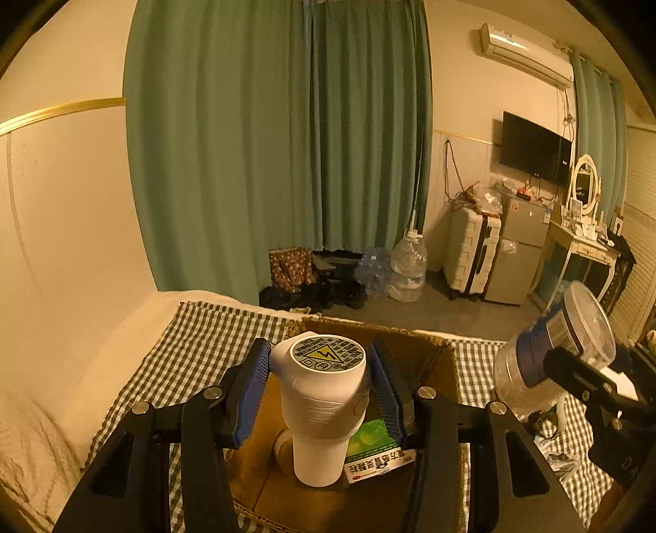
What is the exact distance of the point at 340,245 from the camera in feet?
7.228

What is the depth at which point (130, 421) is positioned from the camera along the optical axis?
2.10 inches

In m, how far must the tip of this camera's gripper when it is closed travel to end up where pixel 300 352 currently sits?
0.026

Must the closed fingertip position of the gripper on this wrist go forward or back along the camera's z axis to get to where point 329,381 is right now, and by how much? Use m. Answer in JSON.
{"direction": "back", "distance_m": 0.040}

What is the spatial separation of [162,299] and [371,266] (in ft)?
4.286

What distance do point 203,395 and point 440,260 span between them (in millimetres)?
2144

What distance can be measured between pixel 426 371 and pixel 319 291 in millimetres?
1197

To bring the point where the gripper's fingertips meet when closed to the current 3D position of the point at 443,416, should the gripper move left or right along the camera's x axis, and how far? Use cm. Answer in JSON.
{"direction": "right", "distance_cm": 3.8}

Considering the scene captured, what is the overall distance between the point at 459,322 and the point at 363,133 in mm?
1524

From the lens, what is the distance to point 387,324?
4.678 feet

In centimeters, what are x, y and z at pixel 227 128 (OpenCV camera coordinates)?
(-36.5, -61.3, 83.8)

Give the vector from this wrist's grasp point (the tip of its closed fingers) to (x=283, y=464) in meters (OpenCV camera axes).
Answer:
(-0.045, 0.209, 0.138)

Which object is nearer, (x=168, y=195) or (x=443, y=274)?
(x=168, y=195)

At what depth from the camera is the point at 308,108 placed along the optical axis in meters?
1.597

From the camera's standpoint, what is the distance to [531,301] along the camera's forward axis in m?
1.561

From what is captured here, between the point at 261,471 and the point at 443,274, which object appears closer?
the point at 261,471

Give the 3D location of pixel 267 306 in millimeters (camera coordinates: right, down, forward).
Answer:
(-293, 151, 1435)

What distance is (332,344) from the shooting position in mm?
112

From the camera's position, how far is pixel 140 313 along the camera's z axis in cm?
52.4

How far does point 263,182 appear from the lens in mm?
1277

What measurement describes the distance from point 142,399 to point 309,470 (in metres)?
0.419

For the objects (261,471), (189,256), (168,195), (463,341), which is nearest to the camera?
(261,471)

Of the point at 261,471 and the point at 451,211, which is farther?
the point at 451,211

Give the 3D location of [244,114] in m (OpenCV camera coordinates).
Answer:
(-0.345, -0.781, 0.964)

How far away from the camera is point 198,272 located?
0.879 metres

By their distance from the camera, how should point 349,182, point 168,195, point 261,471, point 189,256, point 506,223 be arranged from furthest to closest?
point 349,182 → point 506,223 → point 189,256 → point 168,195 → point 261,471

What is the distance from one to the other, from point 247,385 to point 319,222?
205.6 cm
